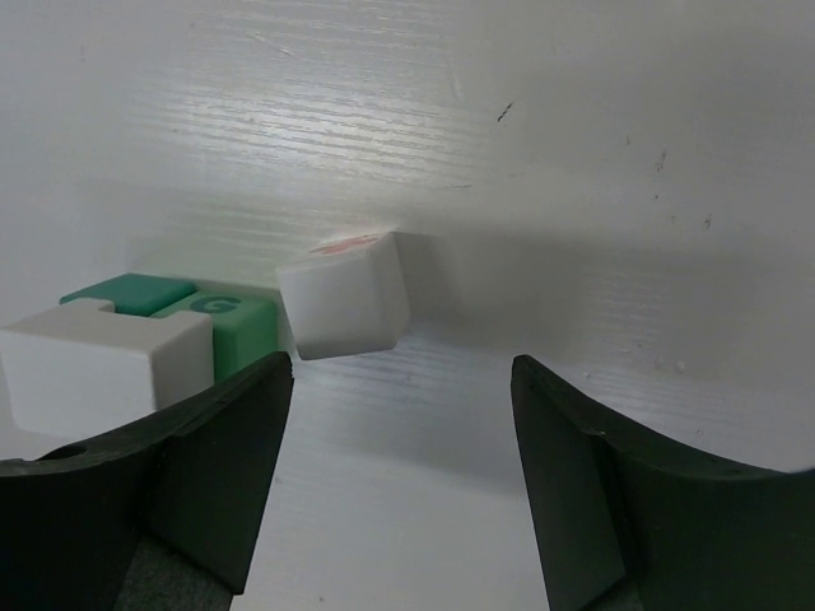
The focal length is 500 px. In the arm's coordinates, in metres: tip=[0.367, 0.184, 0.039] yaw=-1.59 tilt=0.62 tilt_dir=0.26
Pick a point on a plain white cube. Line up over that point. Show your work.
Plain white cube: at (89, 369)
Spot straight below the gripper: (414, 339)
Offset right in the picture ≈ -0.071 m
Offset up in the picture ≈ 0.009 m (measured parallel to the ground, though from here the point appears below the landing spot)
Picture right, in the arm's axes = (cos(yaw), sin(yaw)) = (cos(-1.59), sin(-1.59)) = (-0.019, -1.000)
Picture up, in the arm's axes = (-sin(yaw), cos(yaw)) = (1.000, -0.019)
Move = offset right × picture right + offset up × picture up = -0.071 × (-0.019, -1.000) + 0.009 × (1.000, -0.019) = (0.010, 0.071) m
Target = tip + move = (0.367, 0.184) + (0.010, 0.071) = (0.377, 0.255) m
Length of the move = √(0.010² + 0.071²) = 0.072 m
Lined up before moving (within 0.02 m)? 0.072 ≥ 0.02, so no
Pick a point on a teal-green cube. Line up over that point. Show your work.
Teal-green cube: at (245, 321)
Spot straight below the gripper: (414, 339)
Offset right in the picture ≈ -0.051 m
Offset up in the picture ≈ 0.010 m
Picture right, in the arm's axes = (cos(yaw), sin(yaw)) = (cos(-1.59), sin(-1.59)) = (-0.019, -1.000)
Picture up, in the arm's axes = (-sin(yaw), cos(yaw)) = (1.000, -0.019)
Move = offset right × picture right + offset up × picture up = -0.051 × (-0.019, -1.000) + 0.010 × (1.000, -0.019) = (0.011, 0.051) m
Target = tip + move = (0.367, 0.184) + (0.011, 0.051) = (0.378, 0.235) m
Length of the move = √(0.011² + 0.051²) = 0.052 m
Lined up before moving (within 0.02 m)? 0.052 ≥ 0.02, so no
